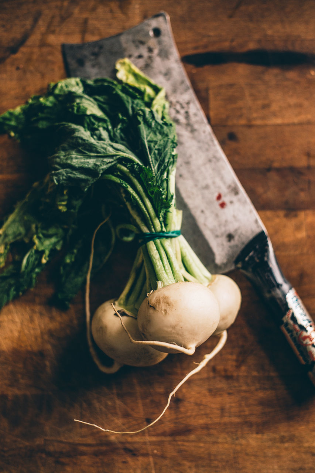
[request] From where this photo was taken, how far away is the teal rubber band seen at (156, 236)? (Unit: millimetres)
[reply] Approx. 288 mm
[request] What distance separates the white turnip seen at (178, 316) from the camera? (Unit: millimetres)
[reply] Approx. 253 mm
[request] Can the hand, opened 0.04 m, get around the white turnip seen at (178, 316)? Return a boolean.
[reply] False
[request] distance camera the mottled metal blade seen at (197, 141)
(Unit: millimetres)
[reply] Approx. 345 mm
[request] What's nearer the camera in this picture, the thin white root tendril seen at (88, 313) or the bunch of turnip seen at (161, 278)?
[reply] The bunch of turnip
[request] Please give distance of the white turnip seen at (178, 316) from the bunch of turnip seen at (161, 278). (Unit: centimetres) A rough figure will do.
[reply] Approx. 4 cm
